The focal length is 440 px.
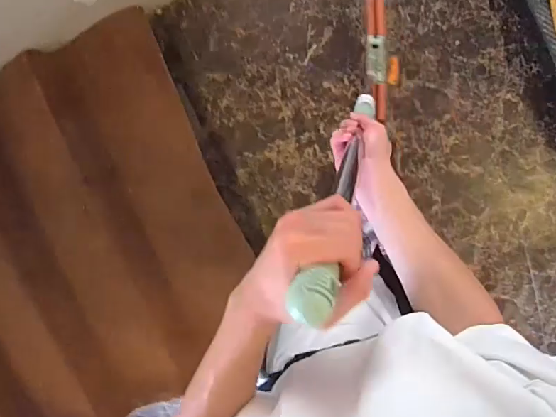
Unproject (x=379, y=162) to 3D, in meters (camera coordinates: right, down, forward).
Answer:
(0.124, -0.056, 0.519)

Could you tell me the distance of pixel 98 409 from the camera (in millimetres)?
1234

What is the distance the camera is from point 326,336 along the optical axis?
482 mm

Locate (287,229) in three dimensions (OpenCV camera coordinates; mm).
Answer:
(7, 16, 326)

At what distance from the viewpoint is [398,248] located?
1.591ft

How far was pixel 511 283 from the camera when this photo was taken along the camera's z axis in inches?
52.60

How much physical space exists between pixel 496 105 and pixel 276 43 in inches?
28.74

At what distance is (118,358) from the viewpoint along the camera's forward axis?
3.921ft

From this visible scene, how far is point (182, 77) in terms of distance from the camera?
4.460 ft

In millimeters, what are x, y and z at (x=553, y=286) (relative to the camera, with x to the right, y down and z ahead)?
(986, 261, 1310)

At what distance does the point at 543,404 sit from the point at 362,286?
0.165 meters

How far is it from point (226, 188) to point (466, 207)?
31.74 inches

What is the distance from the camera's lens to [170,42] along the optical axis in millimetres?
1346

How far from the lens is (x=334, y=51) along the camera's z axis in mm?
1308

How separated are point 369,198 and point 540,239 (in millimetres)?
1114

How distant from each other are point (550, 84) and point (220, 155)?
1.146 meters

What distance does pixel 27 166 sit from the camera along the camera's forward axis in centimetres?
109.3

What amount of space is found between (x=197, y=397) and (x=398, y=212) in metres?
0.296
